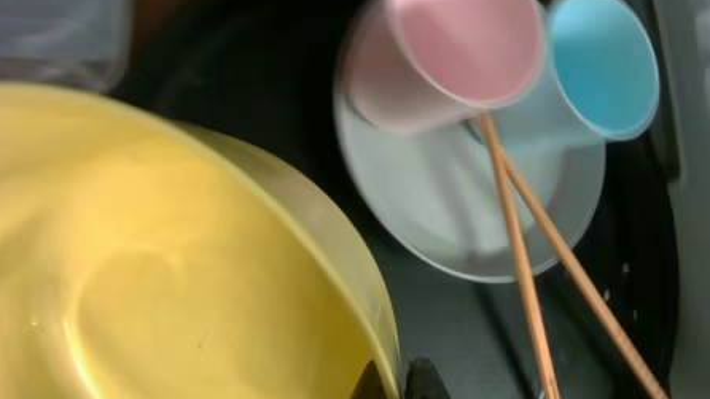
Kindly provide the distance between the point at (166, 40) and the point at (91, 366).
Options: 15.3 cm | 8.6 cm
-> 15.3 cm
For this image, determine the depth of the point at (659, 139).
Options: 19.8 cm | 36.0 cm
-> 36.0 cm
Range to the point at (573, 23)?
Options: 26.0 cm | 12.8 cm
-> 26.0 cm
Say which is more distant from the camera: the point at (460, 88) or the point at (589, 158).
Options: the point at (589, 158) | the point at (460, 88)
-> the point at (589, 158)
